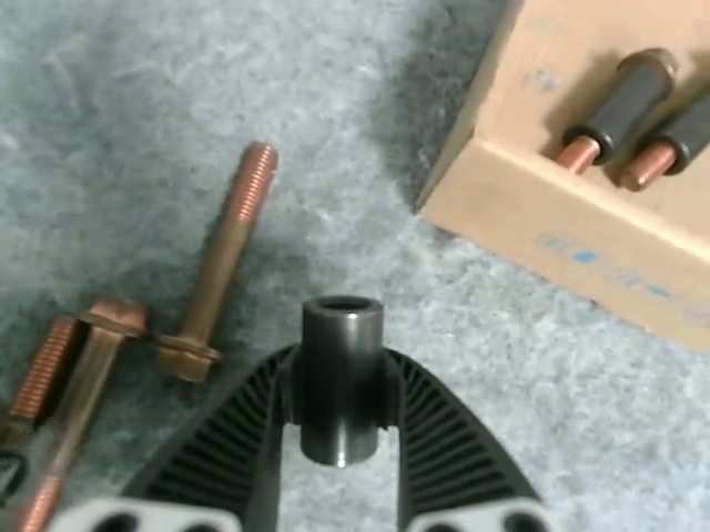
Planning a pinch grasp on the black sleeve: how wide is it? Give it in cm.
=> 2.2 centimeters
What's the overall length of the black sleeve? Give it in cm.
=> 3.8 centimeters
